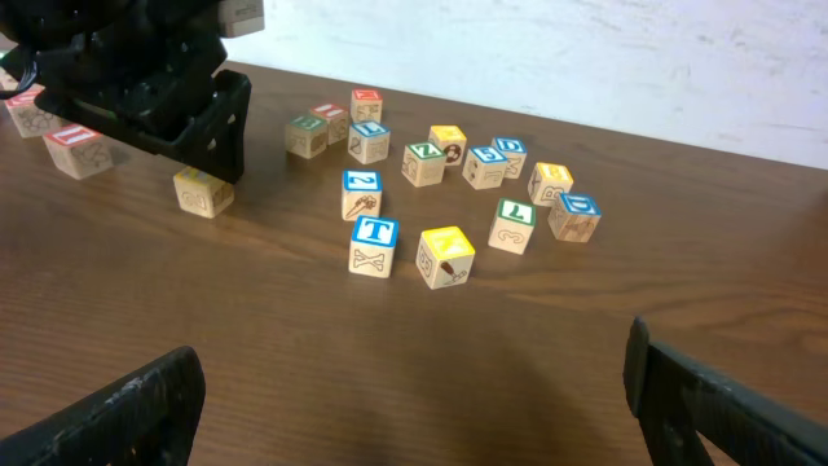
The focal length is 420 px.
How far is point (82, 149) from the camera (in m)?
0.325
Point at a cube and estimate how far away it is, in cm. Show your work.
Pixel: (446, 250)
Opposite edges: (440, 229), (451, 285)
Size in pixels = √((451 − 440)² + (285 − 229)²) = 57 px
True size ≈ 4.0 cm
Depth = focal length × true size ÷ size in pixels = 420 × 4.0 ÷ 57 = 29.5 cm
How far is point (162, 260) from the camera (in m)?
0.282
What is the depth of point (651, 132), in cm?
56.5
